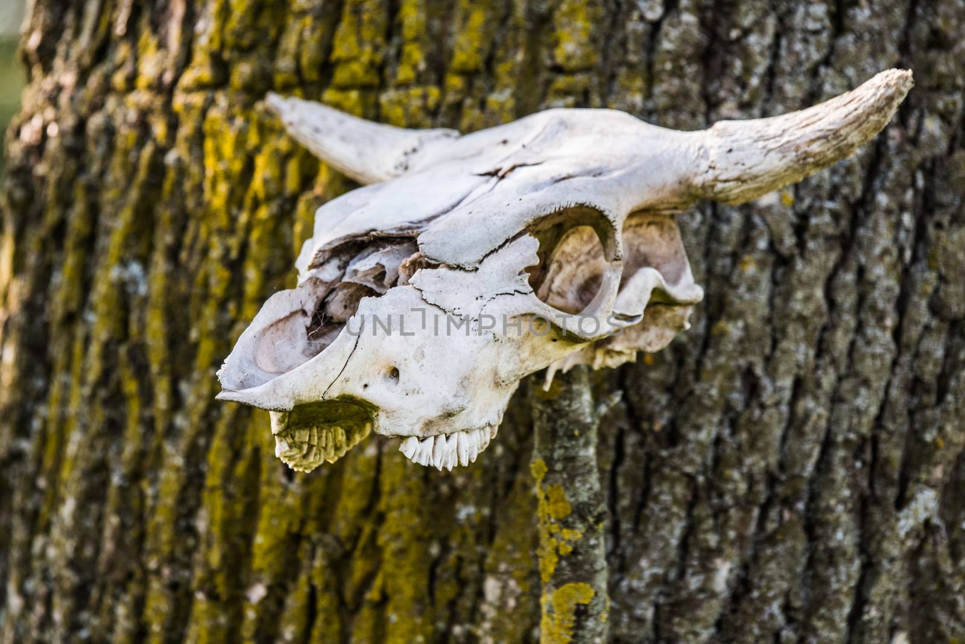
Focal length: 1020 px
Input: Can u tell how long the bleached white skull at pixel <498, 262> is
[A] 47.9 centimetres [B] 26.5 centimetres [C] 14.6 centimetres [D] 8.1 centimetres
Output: A
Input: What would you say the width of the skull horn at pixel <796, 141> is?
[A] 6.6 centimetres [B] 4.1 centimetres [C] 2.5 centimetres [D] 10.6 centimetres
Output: B
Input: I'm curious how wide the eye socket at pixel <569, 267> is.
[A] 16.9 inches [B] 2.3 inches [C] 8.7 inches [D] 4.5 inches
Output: B
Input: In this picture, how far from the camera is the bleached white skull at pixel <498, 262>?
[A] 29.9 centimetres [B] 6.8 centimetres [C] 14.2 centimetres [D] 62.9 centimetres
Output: D
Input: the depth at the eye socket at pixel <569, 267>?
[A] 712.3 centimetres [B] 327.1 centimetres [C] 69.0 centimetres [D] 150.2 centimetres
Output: C
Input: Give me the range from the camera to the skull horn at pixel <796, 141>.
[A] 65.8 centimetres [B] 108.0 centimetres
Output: A
